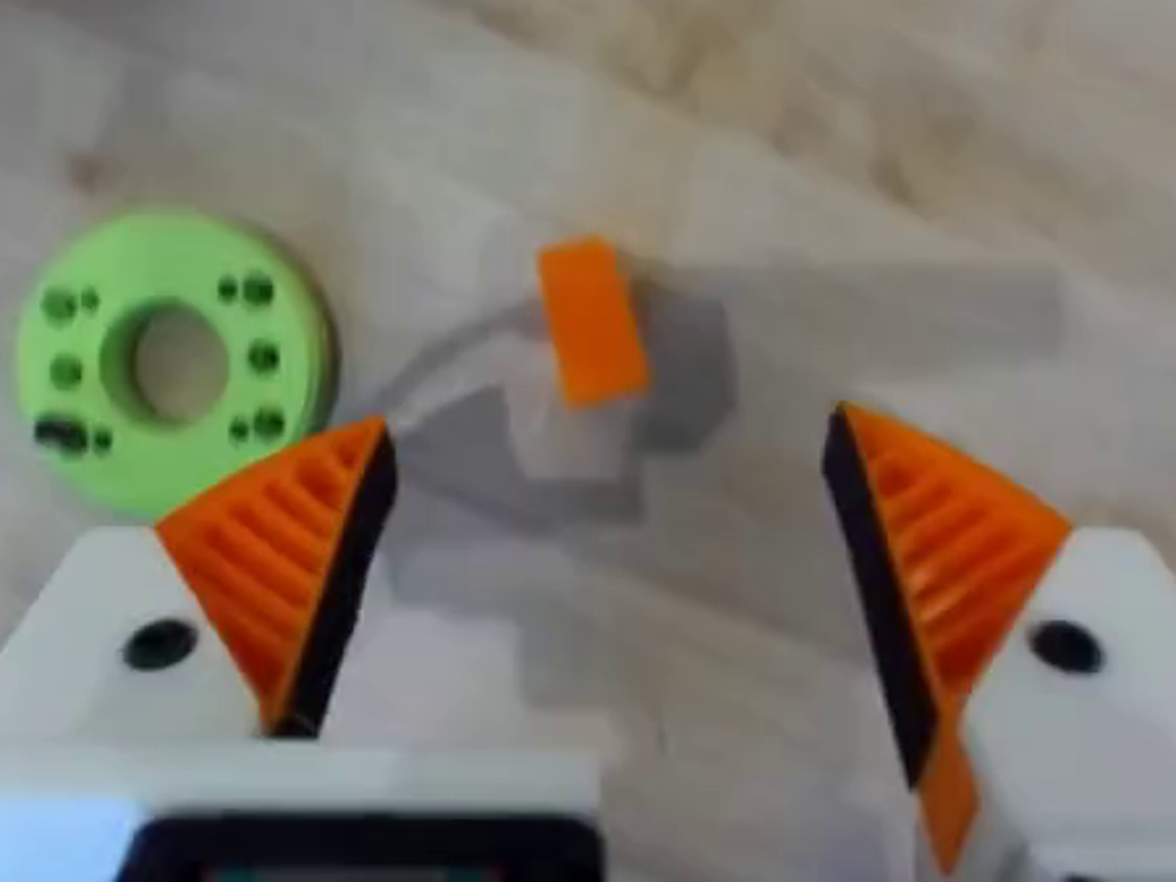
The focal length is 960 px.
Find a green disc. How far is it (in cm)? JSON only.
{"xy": [150, 263], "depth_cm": 27.7}
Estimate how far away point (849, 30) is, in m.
0.298
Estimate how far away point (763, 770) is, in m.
0.309
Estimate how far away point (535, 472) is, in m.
0.302
